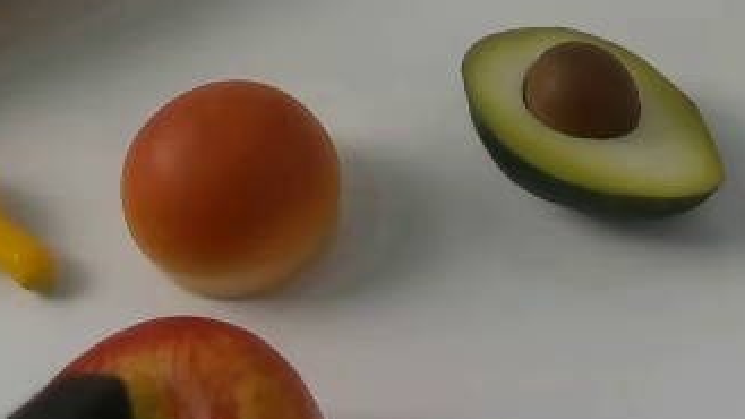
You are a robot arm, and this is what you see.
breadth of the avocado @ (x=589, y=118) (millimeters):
55
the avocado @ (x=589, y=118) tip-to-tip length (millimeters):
84
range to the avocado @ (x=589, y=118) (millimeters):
424
